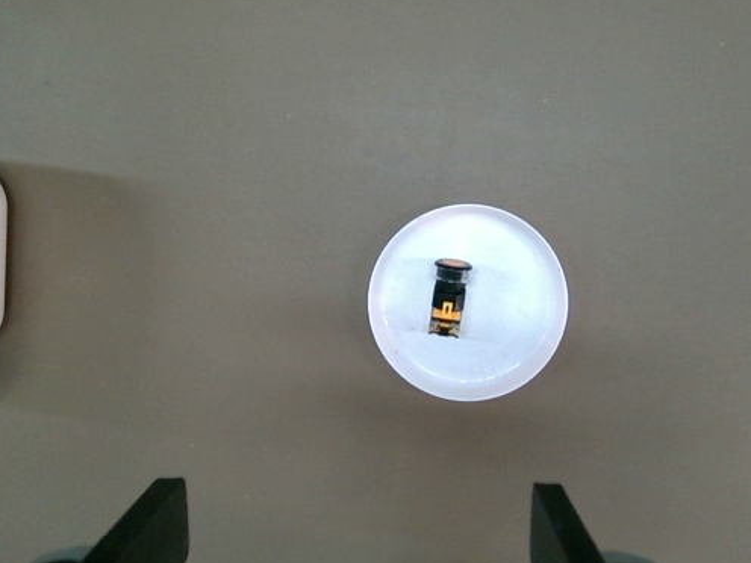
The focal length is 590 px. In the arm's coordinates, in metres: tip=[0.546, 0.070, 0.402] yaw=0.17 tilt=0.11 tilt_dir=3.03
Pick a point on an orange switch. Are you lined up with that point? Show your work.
Orange switch: pixel (447, 295)
Where the gripper would land: (432, 313)
Gap right in the picture ≈ 0.014 m
Gap up in the picture ≈ 0.017 m
Picture right, in the arm's axes = (cos(yaw), sin(yaw)) = (cos(0.17), sin(0.17)) = (0.986, 0.169)
Picture up, in the arm's axes = (-sin(yaw), cos(yaw)) = (-0.169, 0.986)
Move = gap right × picture right + gap up × picture up = 0.014 × (0.986, 0.169) + 0.017 × (-0.169, 0.986) = (0.011, 0.019) m
Target = tip + move = (0.546, 0.070) + (0.011, 0.019) = (0.557, 0.089) m
Distance to move = √(0.011² + 0.019²) = 0.022 m
Lined up (within 0.02 m)? 0.022 ≥ 0.02, so no
